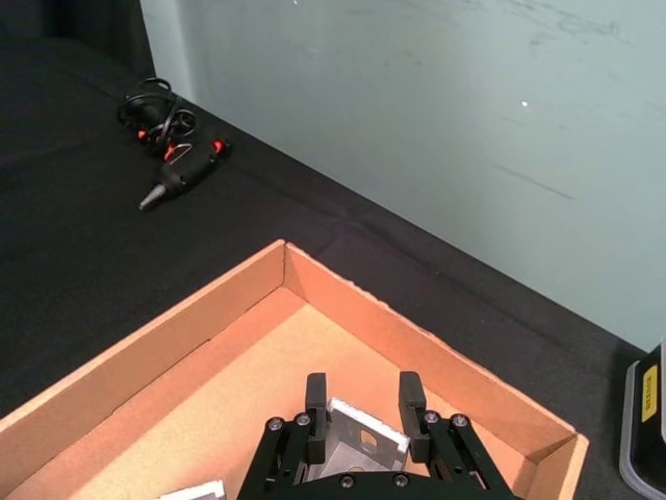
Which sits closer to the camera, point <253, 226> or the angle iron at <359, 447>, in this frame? The angle iron at <359, 447>
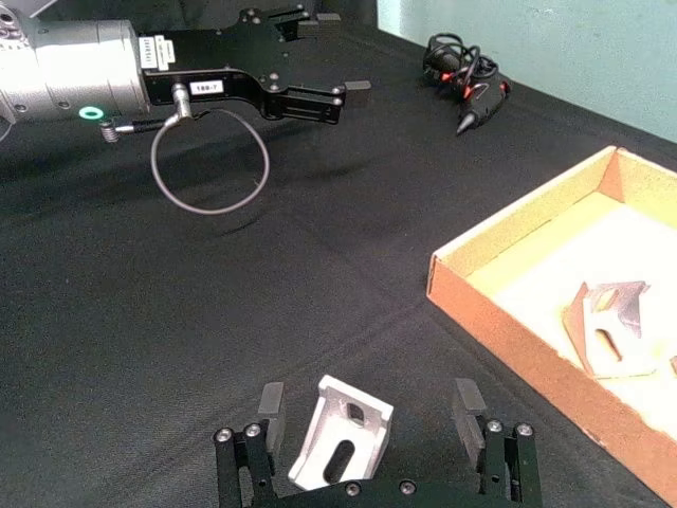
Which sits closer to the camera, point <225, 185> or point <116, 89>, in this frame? Point <116, 89>
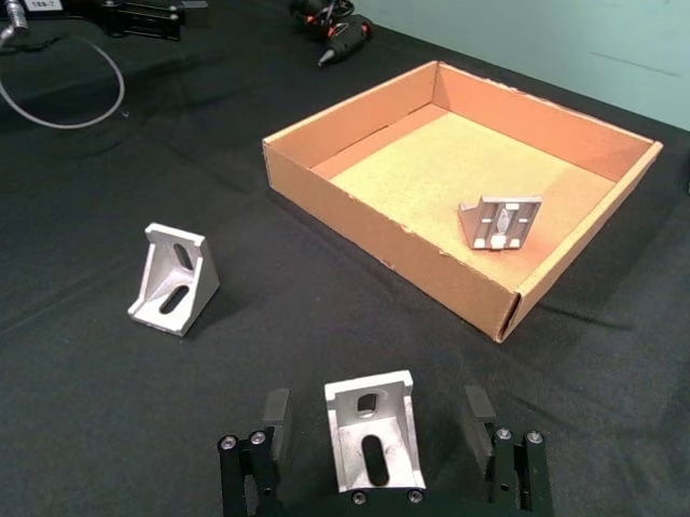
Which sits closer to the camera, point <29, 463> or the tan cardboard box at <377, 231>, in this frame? Point <29, 463>
